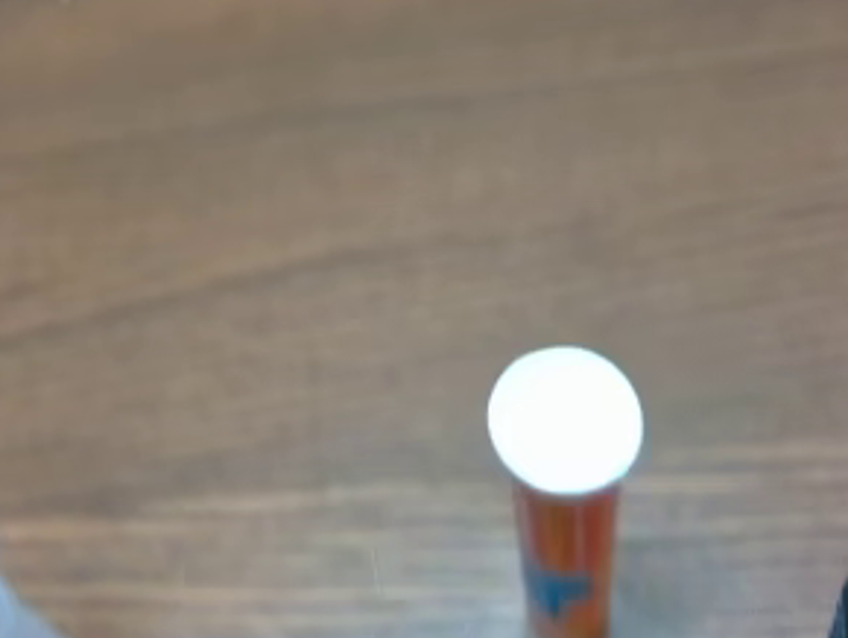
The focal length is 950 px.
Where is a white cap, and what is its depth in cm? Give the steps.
Pixel: (562, 402)
Opposite edges: (489, 421), (641, 421)
Size in pixels = 641 − 489 = 152 px
Actual size ≈ 3.5 cm
Depth = focal length × actual size / size in pixels = 950 × 3.5 / 152 = 21.9 cm
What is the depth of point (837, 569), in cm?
31.6
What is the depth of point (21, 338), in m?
0.441
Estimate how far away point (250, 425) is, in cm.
39.1
